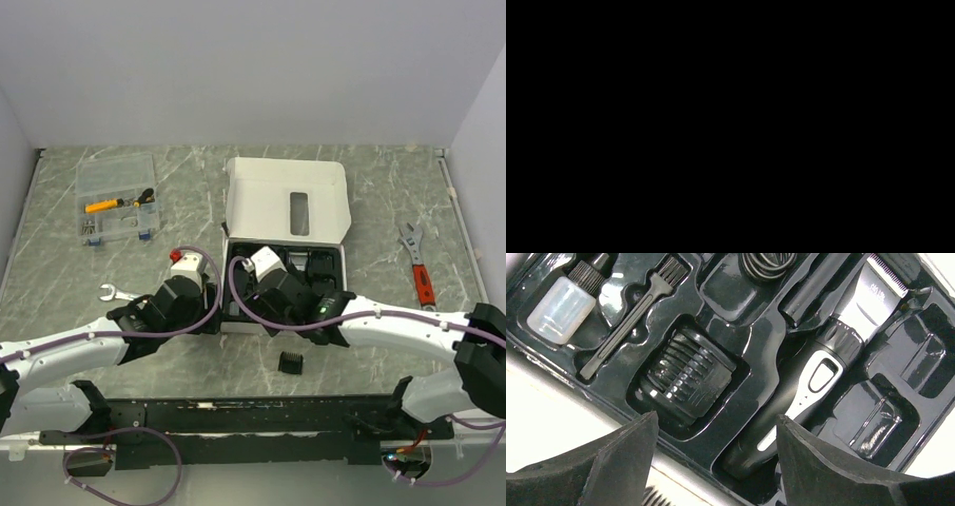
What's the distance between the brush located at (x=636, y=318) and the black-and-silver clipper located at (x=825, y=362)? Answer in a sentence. Measured point to point, the brush located at (x=636, y=318) and the black-and-silver clipper located at (x=825, y=362) are 5 inches apart.
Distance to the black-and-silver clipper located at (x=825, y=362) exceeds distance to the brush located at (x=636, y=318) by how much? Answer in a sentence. The front-to-back separation from the brush located at (x=636, y=318) back to the black-and-silver clipper located at (x=825, y=362) is 1 inch.
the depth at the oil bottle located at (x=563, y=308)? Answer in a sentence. The z-distance from the camera to the oil bottle located at (x=563, y=308) is 5 inches.
